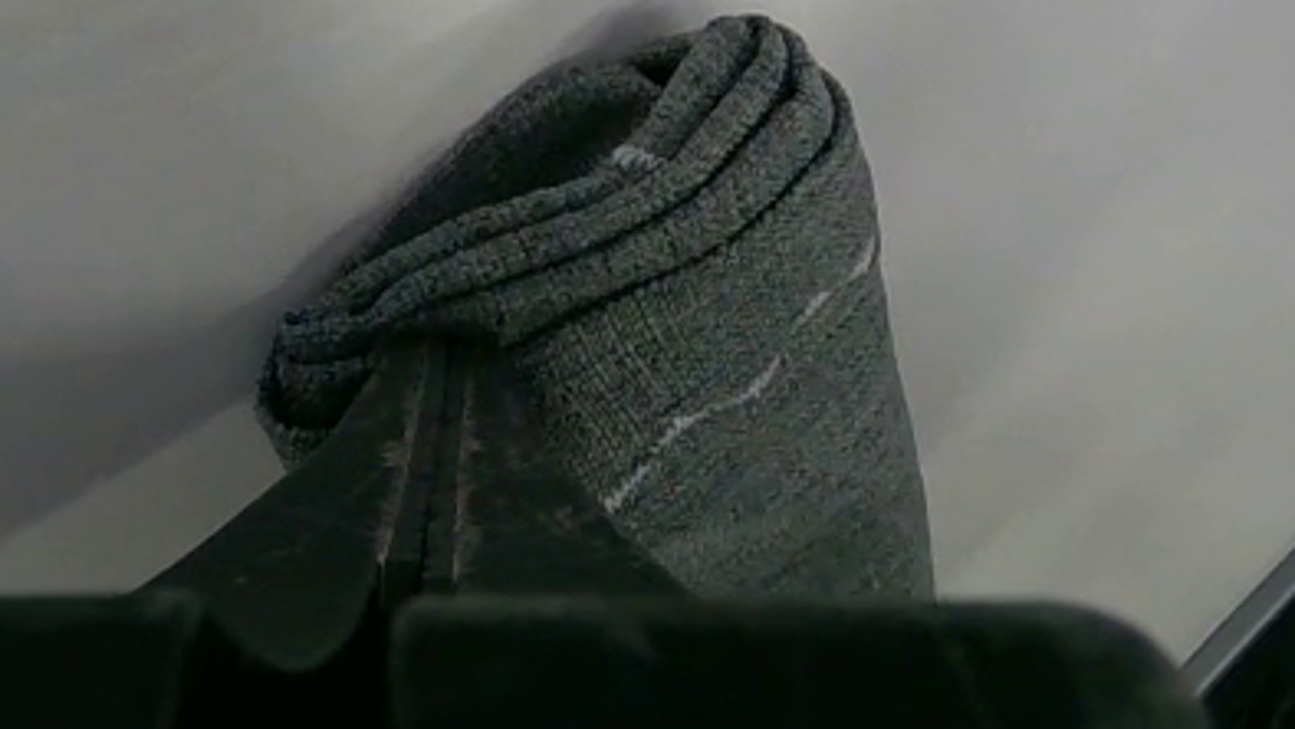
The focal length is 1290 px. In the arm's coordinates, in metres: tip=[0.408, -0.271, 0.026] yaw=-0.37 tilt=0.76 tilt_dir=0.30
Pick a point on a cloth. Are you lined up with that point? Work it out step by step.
Cloth: at (649, 224)
Going straight down, the gripper lands at: (409, 327)
Offset right in the picture ≈ 0.018 m
Offset up in the picture ≈ 0.017 m
Picture right, in the arm's axes = (cos(yaw), sin(yaw)) = (cos(-0.37), sin(-0.37)) = (0.932, -0.362)
Picture up, in the arm's axes = (-sin(yaw), cos(yaw)) = (0.362, 0.932)
Move = offset right * picture right + offset up * picture up = 0.018 * (0.932, -0.362) + 0.017 * (0.362, 0.932) = (0.023, 0.009) m
Goal = tip + move = (0.408, -0.271) + (0.023, 0.009) = (0.431, -0.262) m
Length of the move = sqrt(0.023^2 + 0.009^2) = 0.025 m
Lined up (within 0.02 m)? 0.025 >= 0.02, so no
